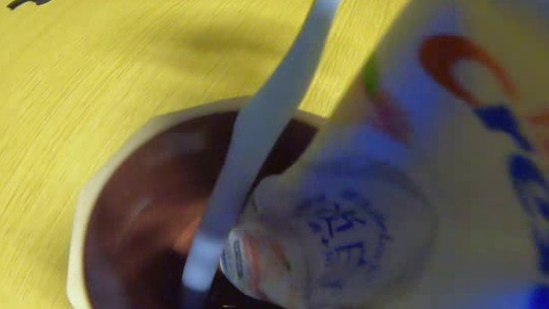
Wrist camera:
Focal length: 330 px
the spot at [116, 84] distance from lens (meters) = 0.210
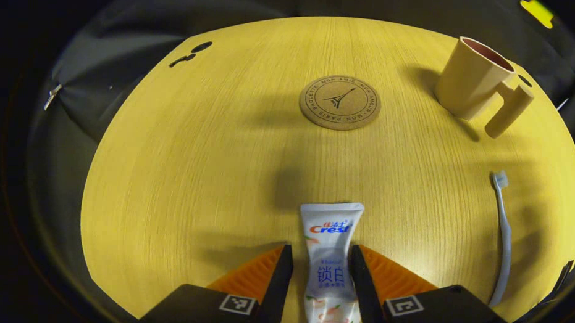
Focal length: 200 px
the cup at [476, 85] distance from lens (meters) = 0.114
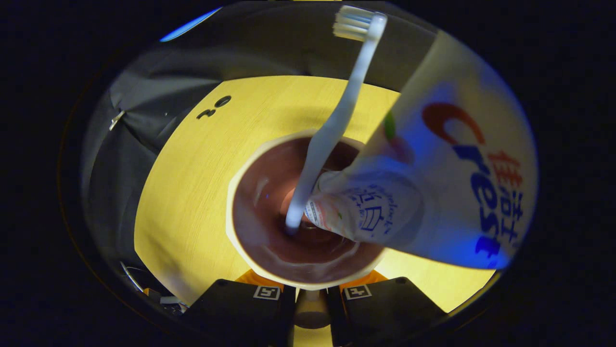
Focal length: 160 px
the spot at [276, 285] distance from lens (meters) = 0.070
